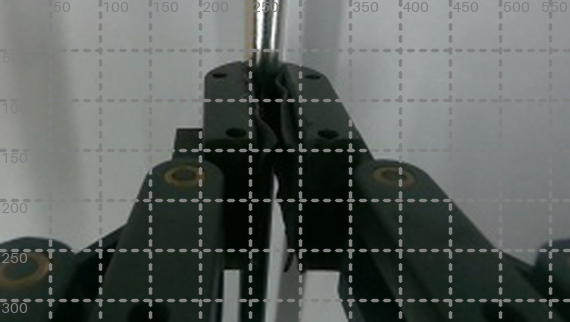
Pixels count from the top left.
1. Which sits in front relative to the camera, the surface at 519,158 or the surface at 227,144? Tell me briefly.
The surface at 227,144 is nearer.
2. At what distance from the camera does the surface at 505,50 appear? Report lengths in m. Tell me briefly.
Approximately 0.122 m.
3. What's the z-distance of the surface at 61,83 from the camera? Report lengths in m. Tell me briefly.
The surface at 61,83 sits about 0.130 m away.
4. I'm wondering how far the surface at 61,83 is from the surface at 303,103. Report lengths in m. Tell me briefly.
It's about 0.081 m.
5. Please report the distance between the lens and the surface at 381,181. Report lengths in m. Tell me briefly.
0.077 m.
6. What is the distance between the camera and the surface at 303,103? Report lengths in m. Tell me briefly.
Its depth is about 0.088 m.
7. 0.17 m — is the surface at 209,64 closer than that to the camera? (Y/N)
Y.
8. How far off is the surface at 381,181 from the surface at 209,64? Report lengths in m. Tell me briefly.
I'd say 0.067 m.
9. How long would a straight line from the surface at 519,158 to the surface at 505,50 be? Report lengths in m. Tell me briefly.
Roughly 0.030 m in a straight line.
